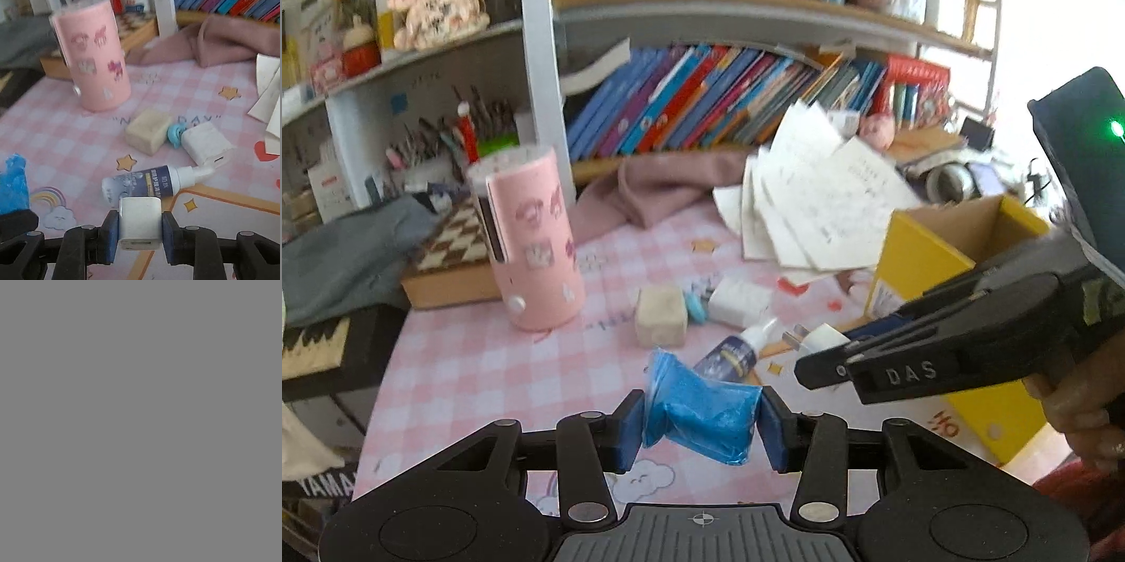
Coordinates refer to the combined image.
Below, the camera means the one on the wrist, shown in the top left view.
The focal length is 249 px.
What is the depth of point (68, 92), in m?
0.44
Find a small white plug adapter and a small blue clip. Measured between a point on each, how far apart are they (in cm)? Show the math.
Small white plug adapter: at (139, 227), depth ~ 12.8 cm
Small blue clip: at (175, 134), depth ~ 30.1 cm
Difference in the image plane ~ 7.9 cm
Depth difference = 30.1 - 12.8 = 17.3 cm
Distance = sqrt(difference in the image plane**2 + depth difference**2) = sqrt(7.9**2 + 17.3**2) = 19.0 cm
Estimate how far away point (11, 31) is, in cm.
60.7
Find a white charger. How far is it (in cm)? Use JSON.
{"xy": [207, 144], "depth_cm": 27.4}
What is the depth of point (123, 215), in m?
0.13
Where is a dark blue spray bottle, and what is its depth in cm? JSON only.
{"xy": [147, 184], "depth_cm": 24.8}
